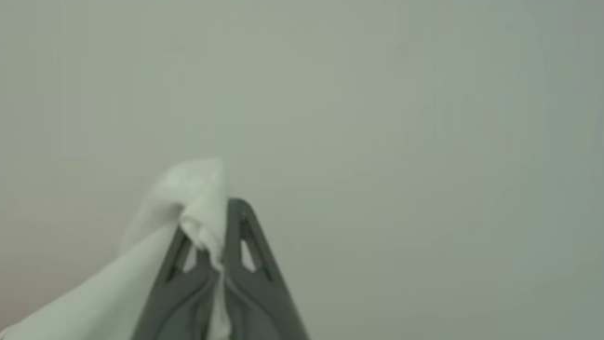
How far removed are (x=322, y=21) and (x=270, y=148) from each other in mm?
75

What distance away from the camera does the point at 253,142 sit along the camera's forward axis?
0.269 metres

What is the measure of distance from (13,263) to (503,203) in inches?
12.38

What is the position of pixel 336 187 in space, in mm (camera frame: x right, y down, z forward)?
(20, 10, 281)

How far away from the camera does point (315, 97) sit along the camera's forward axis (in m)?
0.265

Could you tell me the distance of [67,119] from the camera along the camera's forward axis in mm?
253

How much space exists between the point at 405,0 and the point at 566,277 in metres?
0.199

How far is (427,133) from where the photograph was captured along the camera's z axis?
0.909ft

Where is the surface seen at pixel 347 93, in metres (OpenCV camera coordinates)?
(0.024, -0.043, 0.266)

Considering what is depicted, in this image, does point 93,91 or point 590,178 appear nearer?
point 93,91

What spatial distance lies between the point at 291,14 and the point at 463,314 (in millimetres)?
218

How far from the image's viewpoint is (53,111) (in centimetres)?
25.0

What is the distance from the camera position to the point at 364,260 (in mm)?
296

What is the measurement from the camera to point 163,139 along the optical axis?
0.262 m

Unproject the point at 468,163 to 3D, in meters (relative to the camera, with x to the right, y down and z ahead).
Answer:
(0.094, -0.004, 0.284)

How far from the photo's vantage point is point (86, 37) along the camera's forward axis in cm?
24.2

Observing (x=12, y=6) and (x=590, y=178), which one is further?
(x=590, y=178)

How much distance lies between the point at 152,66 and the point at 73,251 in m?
0.134

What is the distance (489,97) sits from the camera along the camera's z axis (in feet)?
0.901

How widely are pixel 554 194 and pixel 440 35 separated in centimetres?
11.8
